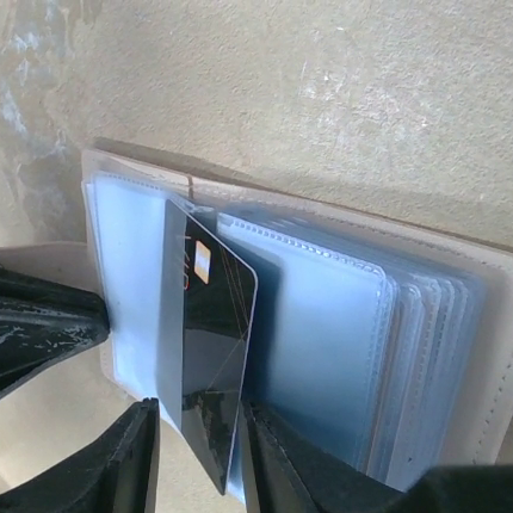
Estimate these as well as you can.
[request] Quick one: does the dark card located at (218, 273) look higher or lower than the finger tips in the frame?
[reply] higher
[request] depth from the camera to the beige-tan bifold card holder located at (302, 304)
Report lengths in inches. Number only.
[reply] 5
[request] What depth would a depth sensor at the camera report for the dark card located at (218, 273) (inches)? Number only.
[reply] 6
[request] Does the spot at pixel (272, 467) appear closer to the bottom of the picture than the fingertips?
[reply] yes
